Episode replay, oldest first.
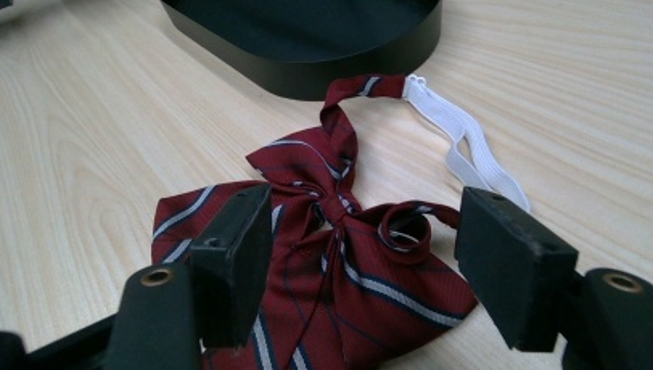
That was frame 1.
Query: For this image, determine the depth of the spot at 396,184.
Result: Roughly 17.6cm
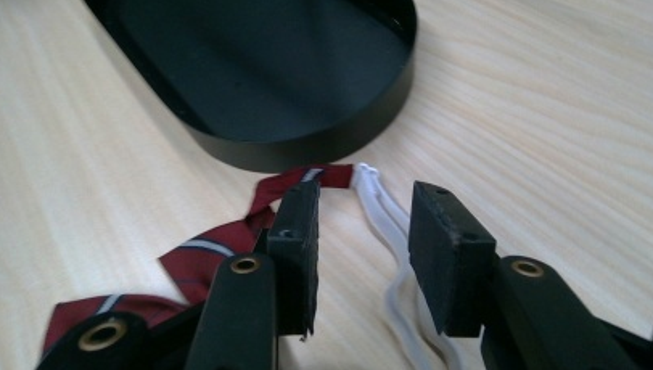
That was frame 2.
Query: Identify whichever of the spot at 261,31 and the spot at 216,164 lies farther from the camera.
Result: The spot at 261,31
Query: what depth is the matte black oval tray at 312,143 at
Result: Roughly 16.8cm
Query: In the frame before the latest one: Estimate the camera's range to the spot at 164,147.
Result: Roughly 22.9cm
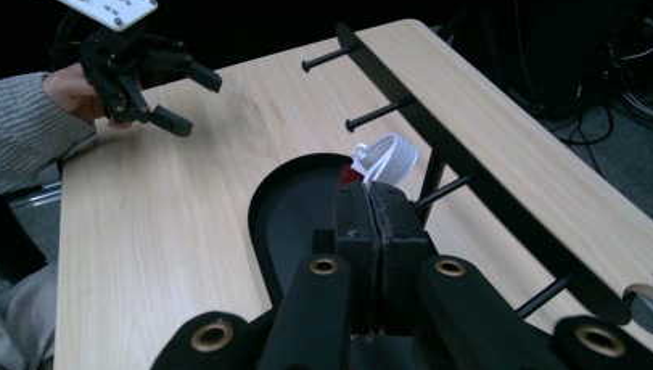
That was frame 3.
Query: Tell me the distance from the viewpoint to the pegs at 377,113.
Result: Roughly 21.7cm
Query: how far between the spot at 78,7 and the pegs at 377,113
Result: Roughly 30.1cm
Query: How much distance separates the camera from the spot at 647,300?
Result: Roughly 33.3cm
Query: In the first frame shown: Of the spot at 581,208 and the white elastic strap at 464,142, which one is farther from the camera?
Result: The white elastic strap at 464,142
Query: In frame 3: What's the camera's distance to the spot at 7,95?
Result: Roughly 37.1cm
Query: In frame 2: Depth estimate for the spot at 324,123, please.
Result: Roughly 19.8cm
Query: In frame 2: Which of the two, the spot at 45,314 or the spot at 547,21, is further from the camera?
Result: The spot at 547,21
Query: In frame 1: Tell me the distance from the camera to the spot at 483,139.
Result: Roughly 17.8cm
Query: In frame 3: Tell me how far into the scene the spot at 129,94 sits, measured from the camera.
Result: Roughly 36.2cm
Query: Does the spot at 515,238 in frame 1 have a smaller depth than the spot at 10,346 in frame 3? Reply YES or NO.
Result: YES
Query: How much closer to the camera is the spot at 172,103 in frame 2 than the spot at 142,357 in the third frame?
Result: 9.4cm
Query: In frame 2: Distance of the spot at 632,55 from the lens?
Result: Roughly 18.9cm
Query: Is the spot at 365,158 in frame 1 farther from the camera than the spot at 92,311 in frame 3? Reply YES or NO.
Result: NO
